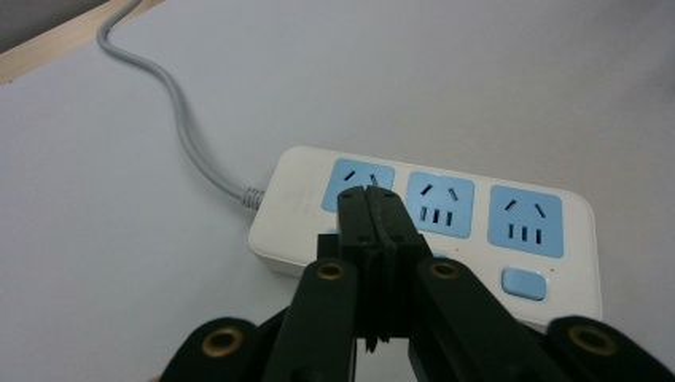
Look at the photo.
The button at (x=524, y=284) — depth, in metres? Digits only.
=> 0.154
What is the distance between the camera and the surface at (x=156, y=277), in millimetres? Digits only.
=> 206
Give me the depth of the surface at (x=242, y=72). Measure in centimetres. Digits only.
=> 28.9
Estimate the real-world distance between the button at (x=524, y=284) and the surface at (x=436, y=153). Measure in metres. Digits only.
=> 0.103
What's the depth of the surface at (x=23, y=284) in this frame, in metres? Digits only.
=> 0.212
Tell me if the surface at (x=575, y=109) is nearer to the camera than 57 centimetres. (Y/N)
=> Y
